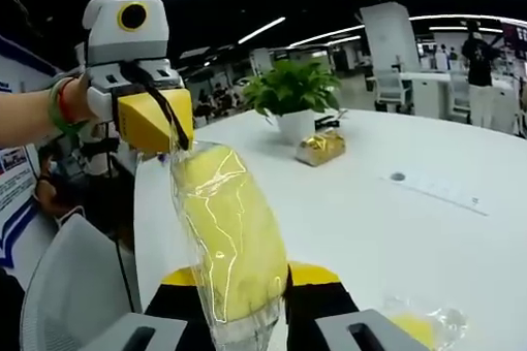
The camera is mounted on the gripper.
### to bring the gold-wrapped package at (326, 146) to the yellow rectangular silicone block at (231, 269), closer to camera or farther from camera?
Closer

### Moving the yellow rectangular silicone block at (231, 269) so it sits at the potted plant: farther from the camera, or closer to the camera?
Farther

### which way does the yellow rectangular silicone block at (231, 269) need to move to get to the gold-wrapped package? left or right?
Right

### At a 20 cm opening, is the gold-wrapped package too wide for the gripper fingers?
No

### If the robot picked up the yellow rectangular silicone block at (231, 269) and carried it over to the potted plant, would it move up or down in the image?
Up

